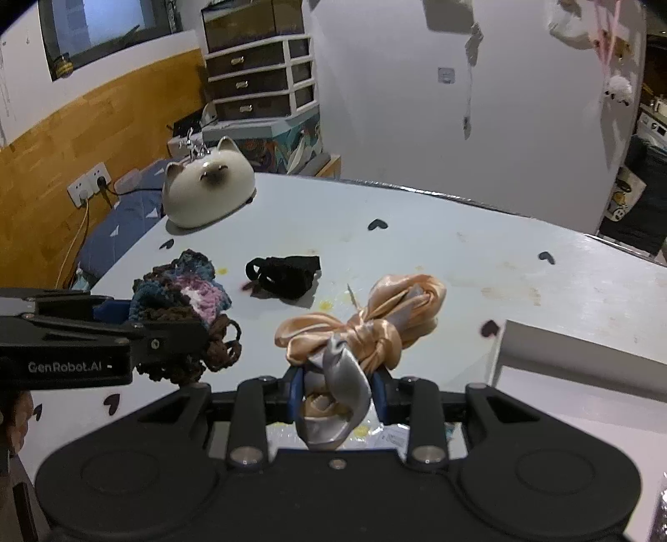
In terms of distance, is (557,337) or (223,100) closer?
(557,337)

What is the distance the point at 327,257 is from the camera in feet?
1.361

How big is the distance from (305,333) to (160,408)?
0.073 meters

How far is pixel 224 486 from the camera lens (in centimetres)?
4.6

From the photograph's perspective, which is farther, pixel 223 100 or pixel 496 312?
pixel 223 100

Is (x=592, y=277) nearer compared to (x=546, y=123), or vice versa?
(x=592, y=277)

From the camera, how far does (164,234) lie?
0.502 m

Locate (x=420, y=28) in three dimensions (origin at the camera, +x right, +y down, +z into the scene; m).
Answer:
(0.255, -0.828, 0.699)

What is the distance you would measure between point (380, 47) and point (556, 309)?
976 millimetres

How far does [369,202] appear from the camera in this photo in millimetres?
496

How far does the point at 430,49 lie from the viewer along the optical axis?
0.742 metres

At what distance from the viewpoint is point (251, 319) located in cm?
35.5

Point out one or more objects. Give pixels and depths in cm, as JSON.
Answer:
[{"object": "satin scrunchie", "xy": [363, 329], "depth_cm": 12.6}]

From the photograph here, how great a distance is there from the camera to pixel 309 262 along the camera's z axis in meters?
0.363

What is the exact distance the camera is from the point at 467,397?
0.275 ft

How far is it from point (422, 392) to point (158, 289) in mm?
158

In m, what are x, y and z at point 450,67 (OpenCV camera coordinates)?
(0.355, -0.716, 0.764)

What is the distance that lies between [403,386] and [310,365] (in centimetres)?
4.2
